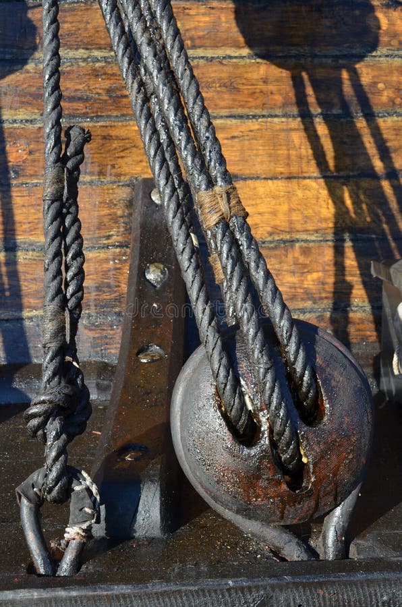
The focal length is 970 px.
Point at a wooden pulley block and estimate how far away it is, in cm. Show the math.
Pixel: (256, 460)
Opposite edges: (175, 450), (371, 426)
Apparent size = √((371 − 175)² + (450 − 426)²) = 197 px
Actual size ≈ 18.0 cm
Depth = focal length × actual size ÷ apparent size = 970 × 18.0 ÷ 197 = 88.6 cm
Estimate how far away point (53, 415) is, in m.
0.89
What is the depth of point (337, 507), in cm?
90.3
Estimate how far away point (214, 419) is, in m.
0.87
